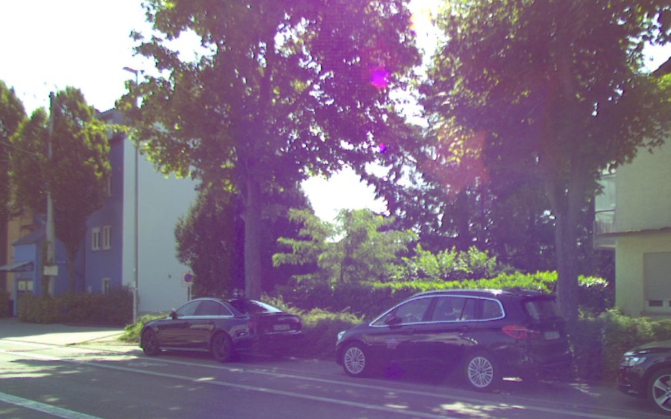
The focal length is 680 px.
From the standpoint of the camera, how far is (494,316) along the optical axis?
10701 mm

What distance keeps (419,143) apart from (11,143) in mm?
23194

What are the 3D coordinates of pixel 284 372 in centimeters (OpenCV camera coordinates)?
(-102, 322, 1370)

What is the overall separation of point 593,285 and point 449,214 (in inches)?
661

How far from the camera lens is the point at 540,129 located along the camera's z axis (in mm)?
13248

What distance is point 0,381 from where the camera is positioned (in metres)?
11.2

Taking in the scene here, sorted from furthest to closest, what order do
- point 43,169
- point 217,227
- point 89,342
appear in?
point 43,169
point 217,227
point 89,342

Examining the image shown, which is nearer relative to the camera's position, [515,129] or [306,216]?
[515,129]

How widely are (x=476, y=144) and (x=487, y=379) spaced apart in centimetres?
515

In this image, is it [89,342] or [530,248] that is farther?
[530,248]

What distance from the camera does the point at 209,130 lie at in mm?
17466

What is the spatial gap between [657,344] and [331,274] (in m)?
15.5

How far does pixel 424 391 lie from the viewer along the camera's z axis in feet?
35.5

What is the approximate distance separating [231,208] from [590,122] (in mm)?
16353

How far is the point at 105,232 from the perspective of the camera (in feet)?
122

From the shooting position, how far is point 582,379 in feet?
37.2

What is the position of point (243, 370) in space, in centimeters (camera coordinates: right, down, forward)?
(-183, 318, 1364)

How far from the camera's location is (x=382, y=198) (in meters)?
37.2

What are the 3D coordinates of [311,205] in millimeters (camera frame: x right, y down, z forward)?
(-902, -135, 28056)

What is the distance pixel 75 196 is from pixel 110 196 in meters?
4.60

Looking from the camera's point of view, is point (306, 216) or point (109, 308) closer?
point (306, 216)

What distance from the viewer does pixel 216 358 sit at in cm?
1522

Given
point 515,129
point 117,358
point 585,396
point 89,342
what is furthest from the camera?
point 89,342
